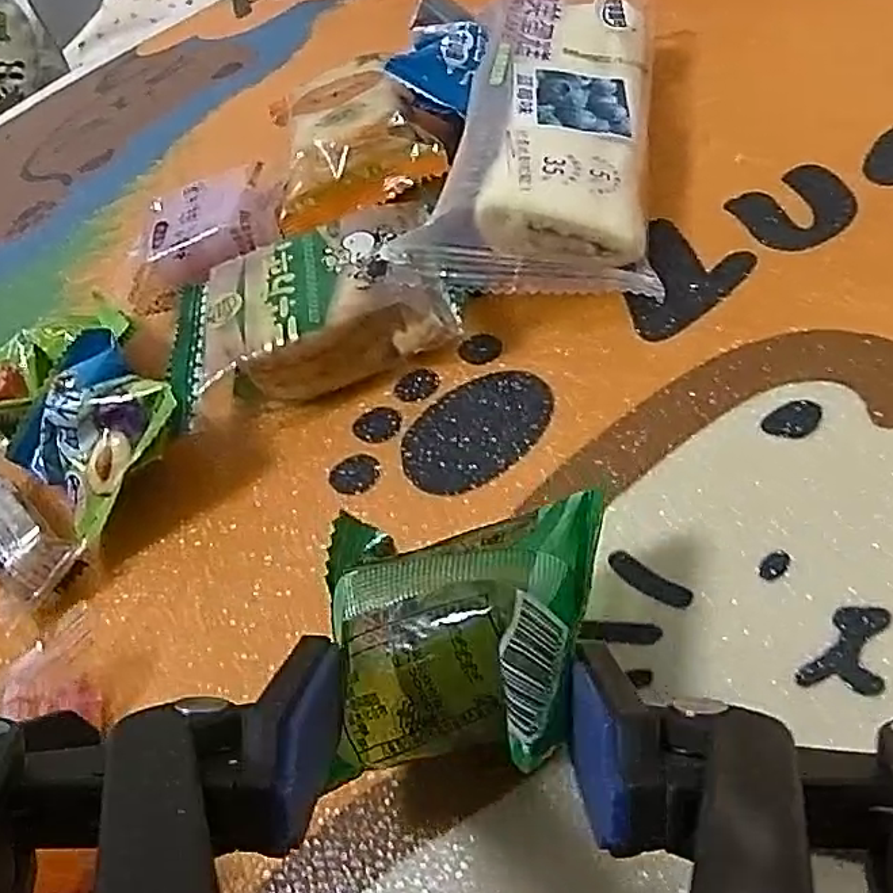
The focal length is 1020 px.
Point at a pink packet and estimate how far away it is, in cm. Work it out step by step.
Position in the image: (222, 218)
Opposite edges: (136, 268), (268, 191)
Apparent size = √((268 − 136)² + (268 − 191)²) = 153 px
Actual size ≈ 4.7 cm
Depth = focal length × actual size / apparent size = 1020 × 4.7 / 153 = 31.3 cm
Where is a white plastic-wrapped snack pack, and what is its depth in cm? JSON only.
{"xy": [538, 206], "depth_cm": 23.4}
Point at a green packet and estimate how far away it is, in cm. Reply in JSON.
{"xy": [455, 634], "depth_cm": 13.8}
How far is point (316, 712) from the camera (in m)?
0.12
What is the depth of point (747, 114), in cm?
27.6
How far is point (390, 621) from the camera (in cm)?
14.0
